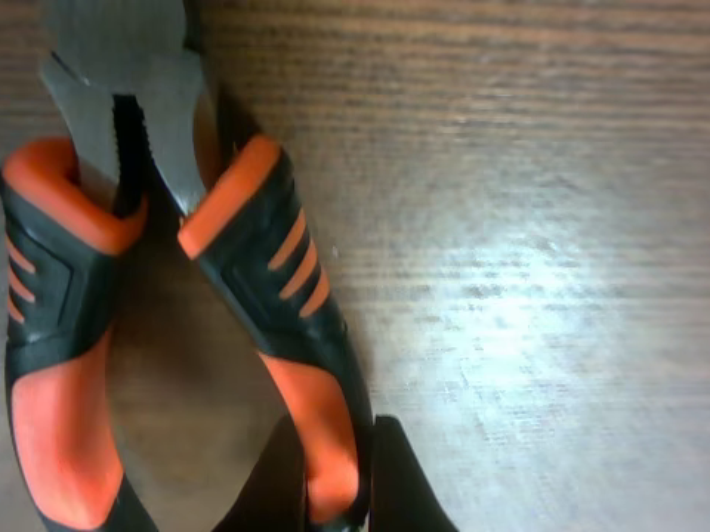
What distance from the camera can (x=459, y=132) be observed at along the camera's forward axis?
8.0 cm

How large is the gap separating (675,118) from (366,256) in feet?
0.192

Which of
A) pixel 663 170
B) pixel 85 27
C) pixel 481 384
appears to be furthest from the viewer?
pixel 481 384

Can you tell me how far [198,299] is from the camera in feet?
0.293

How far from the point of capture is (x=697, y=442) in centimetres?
12.8

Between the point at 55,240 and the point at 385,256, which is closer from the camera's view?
the point at 55,240

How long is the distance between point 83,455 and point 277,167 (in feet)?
0.175

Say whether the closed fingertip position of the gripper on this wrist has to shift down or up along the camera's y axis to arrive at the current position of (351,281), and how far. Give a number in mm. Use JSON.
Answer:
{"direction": "up", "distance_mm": 32}

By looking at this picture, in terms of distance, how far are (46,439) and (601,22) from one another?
10.5cm

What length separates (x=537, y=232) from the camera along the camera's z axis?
0.300 ft

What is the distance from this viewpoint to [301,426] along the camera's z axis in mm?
79

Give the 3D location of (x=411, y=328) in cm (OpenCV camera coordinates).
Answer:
(1.2, 1.3, 9.9)

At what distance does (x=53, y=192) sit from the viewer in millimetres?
63

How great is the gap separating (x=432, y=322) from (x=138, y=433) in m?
0.068

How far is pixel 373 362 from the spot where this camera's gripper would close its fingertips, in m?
0.017

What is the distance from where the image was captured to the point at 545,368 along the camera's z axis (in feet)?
0.356

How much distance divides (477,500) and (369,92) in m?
0.108

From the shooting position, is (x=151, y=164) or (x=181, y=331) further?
(x=181, y=331)

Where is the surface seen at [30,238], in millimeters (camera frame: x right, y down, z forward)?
(-44, -4, 63)

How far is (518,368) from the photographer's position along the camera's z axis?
10.7 cm

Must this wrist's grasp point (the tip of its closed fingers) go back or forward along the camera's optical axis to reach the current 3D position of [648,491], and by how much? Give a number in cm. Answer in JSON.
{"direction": "forward", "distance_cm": 4.0}

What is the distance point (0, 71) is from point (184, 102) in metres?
0.030

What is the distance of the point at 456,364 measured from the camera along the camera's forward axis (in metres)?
0.105

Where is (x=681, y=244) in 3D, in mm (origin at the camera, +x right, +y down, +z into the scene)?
(65, -4, 97)

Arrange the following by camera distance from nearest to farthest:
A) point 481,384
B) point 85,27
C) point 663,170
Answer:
point 85,27, point 663,170, point 481,384

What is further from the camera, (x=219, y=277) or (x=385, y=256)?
(x=385, y=256)

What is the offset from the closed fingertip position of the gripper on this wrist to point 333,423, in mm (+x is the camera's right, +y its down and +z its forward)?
(0, -9, -17)
